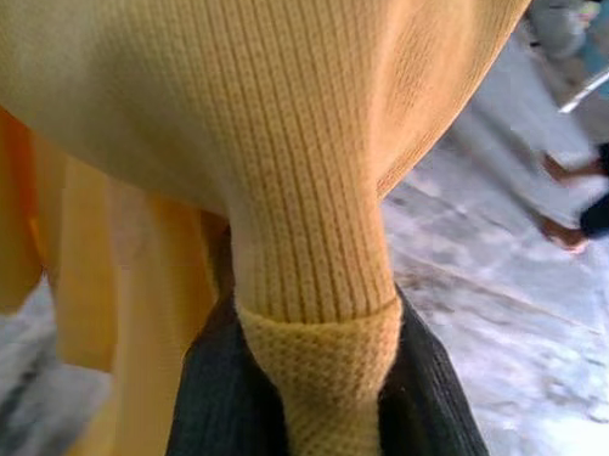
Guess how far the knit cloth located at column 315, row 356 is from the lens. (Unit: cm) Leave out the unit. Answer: 5.6
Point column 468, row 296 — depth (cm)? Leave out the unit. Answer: 115.1
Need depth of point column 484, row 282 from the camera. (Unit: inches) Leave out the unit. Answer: 46.9
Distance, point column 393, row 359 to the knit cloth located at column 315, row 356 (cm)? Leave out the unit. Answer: 1.1
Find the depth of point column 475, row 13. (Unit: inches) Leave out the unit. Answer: 3.8
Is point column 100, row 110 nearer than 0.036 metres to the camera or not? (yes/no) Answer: no
